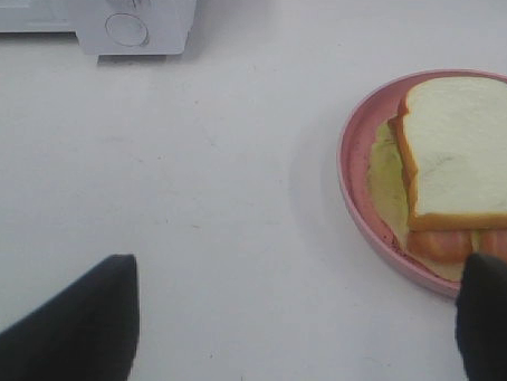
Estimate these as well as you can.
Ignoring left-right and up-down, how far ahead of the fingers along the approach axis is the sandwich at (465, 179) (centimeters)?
around 24.5 cm
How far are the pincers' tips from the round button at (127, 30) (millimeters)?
around 429 mm
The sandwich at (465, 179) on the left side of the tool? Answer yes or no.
no
